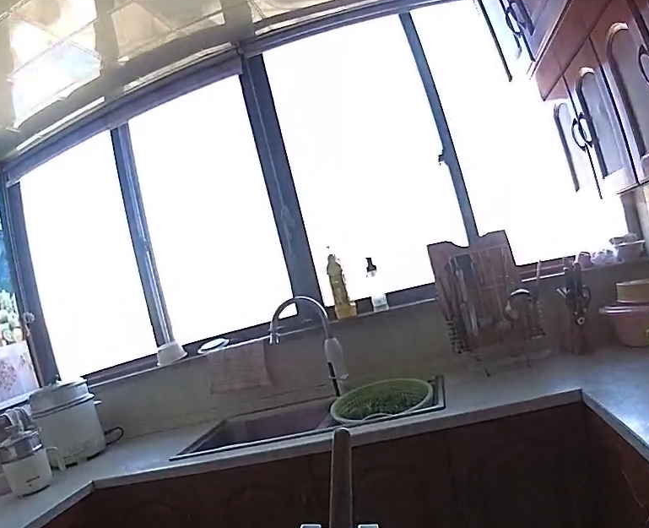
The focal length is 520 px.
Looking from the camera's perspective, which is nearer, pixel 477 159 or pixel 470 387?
pixel 470 387

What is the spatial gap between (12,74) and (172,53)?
686 mm

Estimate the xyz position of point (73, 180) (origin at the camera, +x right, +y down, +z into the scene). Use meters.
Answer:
(-1.167, -0.457, 2.262)

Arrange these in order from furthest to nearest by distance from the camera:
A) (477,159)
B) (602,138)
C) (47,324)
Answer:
(47,324) > (477,159) > (602,138)

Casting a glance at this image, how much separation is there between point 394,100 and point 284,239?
27.77 inches

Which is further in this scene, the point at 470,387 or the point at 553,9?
the point at 470,387

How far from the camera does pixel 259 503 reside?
126.8 cm

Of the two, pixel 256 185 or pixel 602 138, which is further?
pixel 256 185

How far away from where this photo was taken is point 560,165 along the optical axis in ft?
5.61

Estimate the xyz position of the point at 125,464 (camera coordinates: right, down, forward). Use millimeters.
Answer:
(-641, 604, 1476)

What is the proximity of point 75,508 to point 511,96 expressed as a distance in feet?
6.84

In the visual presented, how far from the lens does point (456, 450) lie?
1.17 metres

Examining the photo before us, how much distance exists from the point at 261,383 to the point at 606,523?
1.25 meters

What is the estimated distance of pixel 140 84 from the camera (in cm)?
217.7

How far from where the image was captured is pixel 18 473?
4.433ft

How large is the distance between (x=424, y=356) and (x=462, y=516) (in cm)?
63.3

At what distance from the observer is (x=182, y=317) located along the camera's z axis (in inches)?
84.33

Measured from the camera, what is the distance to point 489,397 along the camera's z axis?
4.080ft

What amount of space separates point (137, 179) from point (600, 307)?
1908 millimetres

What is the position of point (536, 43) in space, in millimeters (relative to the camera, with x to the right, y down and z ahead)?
(574, -660, 1302)

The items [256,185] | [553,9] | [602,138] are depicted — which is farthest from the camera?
[256,185]

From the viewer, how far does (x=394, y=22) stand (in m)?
2.00

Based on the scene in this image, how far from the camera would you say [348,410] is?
4.708 ft
